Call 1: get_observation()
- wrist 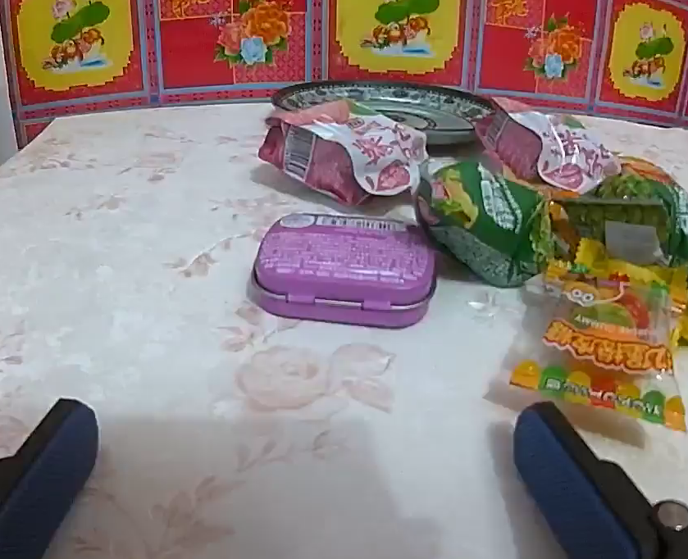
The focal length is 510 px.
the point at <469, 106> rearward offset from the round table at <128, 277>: 21.6 cm.
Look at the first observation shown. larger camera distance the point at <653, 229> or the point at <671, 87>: The point at <671, 87>.
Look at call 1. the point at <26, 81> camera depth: 37.4 cm.
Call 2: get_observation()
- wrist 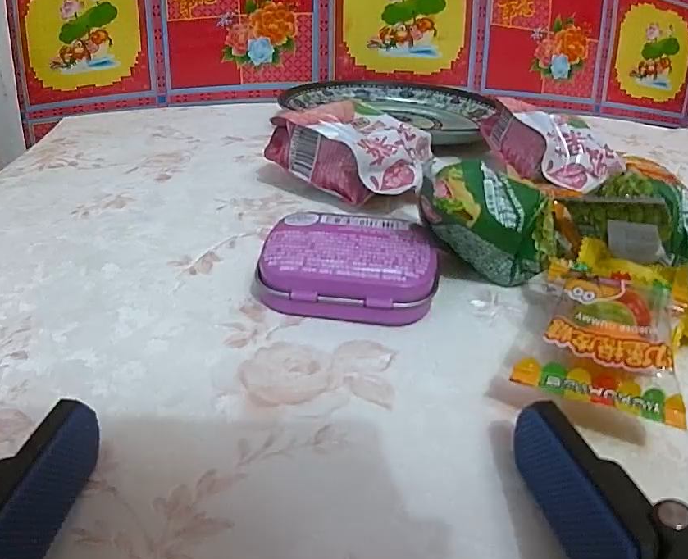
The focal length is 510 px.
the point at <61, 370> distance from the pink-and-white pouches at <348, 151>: 14.3 cm.
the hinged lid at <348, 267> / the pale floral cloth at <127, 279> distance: 8.1 cm.
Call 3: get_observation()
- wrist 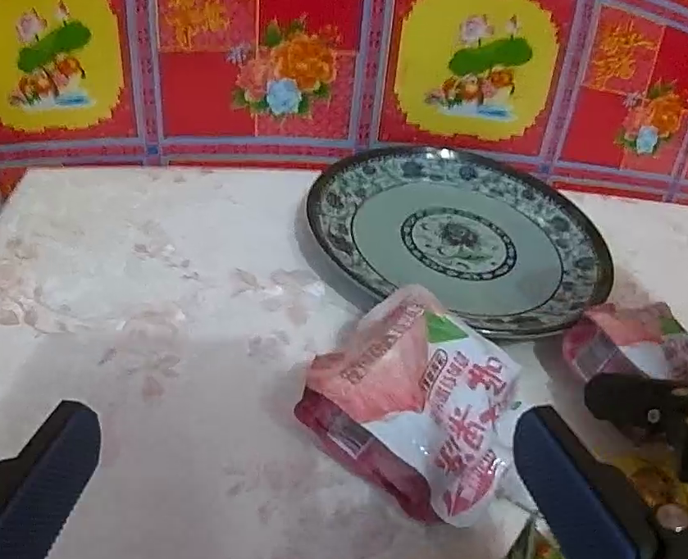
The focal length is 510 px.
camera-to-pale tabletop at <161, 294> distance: 22.5 cm.
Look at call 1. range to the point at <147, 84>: 40.1 cm.
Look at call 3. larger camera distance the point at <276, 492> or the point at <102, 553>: The point at <276, 492>.
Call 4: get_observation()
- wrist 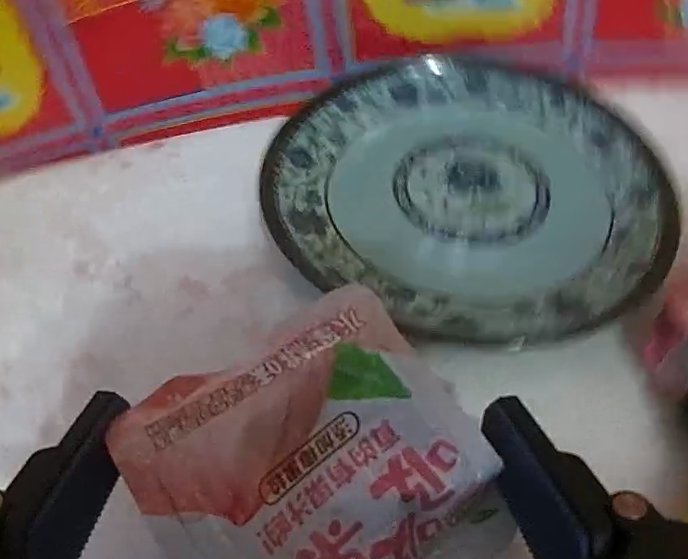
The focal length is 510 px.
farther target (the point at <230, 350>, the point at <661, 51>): The point at <661, 51>.
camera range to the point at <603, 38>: 25.8 cm.
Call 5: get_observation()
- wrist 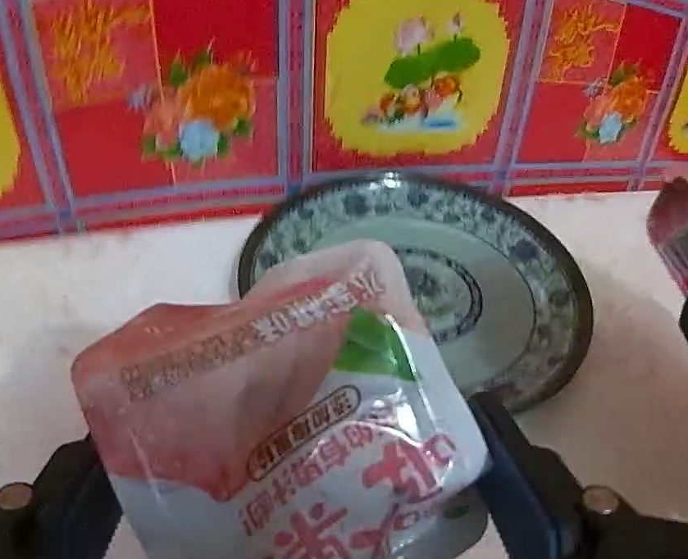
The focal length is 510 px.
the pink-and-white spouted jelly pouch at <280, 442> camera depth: 8.5 cm.
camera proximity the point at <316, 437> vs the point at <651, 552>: The point at <651, 552>.
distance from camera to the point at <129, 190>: 27.8 cm.
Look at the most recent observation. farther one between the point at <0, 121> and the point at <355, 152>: The point at <355, 152>.
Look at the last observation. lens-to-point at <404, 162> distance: 31.2 cm.
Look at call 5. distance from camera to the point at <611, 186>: 37.0 cm.
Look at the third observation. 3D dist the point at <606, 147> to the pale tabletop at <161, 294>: 34.2 cm.
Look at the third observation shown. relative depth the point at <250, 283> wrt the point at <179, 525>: 9.4 cm.
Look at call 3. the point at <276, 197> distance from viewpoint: 29.9 cm.
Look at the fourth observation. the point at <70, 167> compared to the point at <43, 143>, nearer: The point at <70, 167>.
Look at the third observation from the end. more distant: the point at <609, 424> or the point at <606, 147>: The point at <606, 147>.
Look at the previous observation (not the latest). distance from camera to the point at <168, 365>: 14.4 cm.
